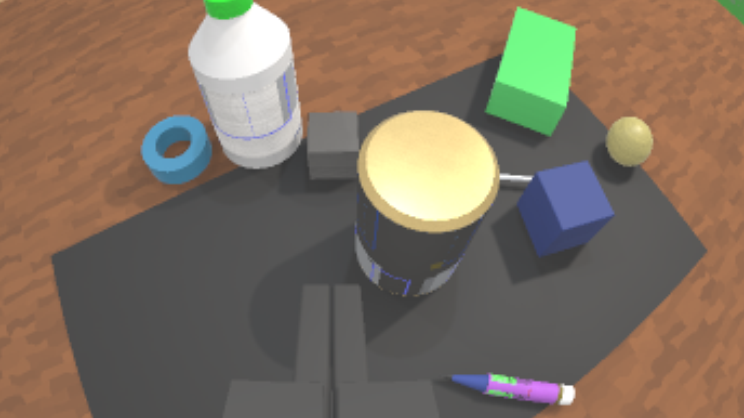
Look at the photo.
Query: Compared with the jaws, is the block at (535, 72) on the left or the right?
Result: Right.
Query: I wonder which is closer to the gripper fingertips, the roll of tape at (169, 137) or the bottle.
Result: The bottle.
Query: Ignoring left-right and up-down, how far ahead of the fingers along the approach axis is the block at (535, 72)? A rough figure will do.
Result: 26 centimeters.
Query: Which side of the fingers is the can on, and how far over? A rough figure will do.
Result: Right by 4 centimeters.
